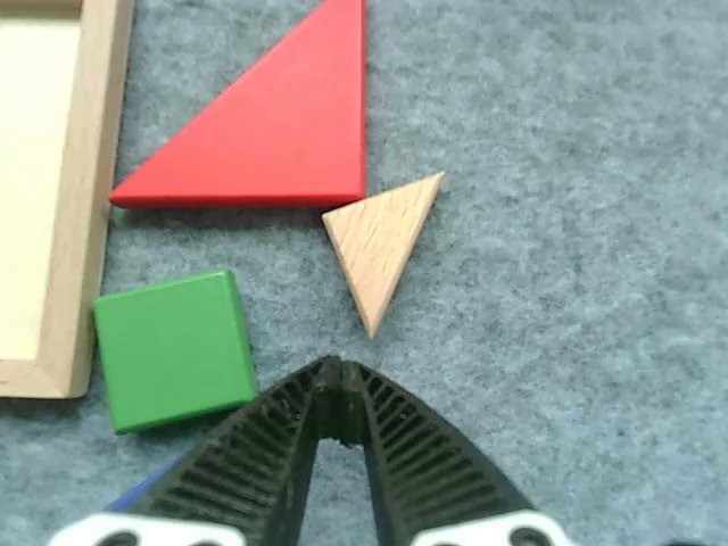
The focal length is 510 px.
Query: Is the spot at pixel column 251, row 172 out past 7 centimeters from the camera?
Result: yes
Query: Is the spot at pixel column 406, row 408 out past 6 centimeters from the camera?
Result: yes
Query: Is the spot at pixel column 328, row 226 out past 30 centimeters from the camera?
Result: no
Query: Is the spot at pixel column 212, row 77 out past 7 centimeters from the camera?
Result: yes
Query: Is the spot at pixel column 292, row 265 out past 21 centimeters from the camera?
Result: no
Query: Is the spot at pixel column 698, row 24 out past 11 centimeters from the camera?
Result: yes
